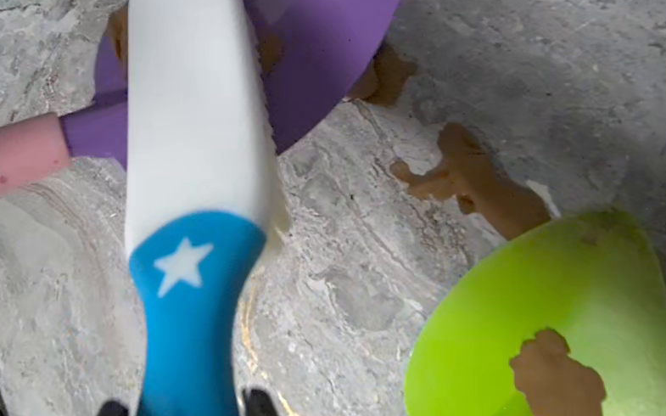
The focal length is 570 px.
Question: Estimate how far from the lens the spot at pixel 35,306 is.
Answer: The depth is 30.4cm.

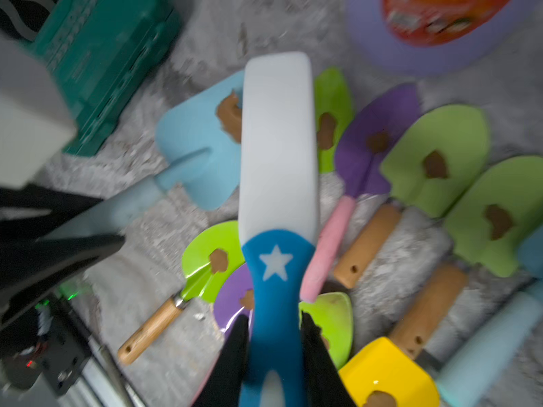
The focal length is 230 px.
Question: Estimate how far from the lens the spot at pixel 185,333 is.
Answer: The depth is 27.5cm.

